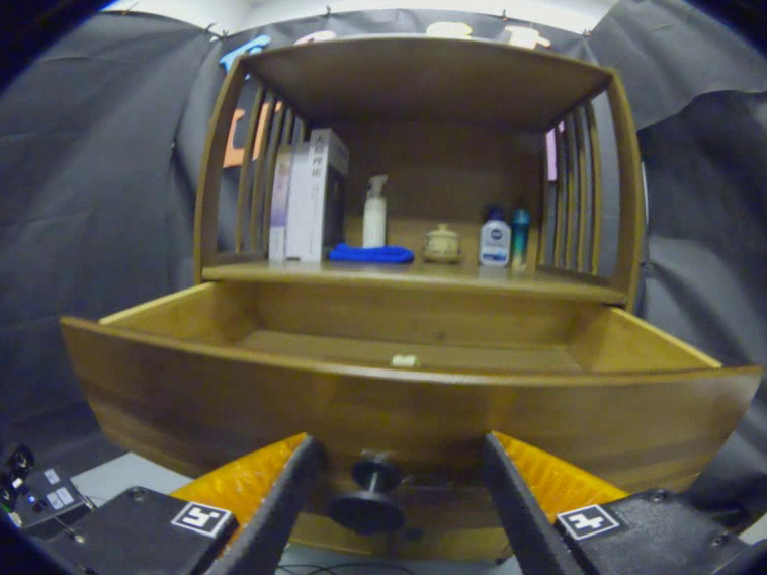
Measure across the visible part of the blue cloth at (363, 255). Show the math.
Physical span ≈ 14.9 cm
Opposite edges: (329, 254), (414, 258)
Span in pixels = sqrt((414 - 329)^2 + (258 - 254)^2) = 85 px
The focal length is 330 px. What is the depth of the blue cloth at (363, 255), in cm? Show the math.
Distance from the camera = focal length * physical span / span in pixels = 330 * 14.9 / 85 = 57.8 cm
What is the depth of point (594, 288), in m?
0.393
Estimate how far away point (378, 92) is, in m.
0.479
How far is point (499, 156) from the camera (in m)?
0.638
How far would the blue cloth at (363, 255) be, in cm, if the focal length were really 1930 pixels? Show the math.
Distance from the camera = focal length * physical span / span in pixels = 1930 * 14.9 / 85 = 338.3 cm
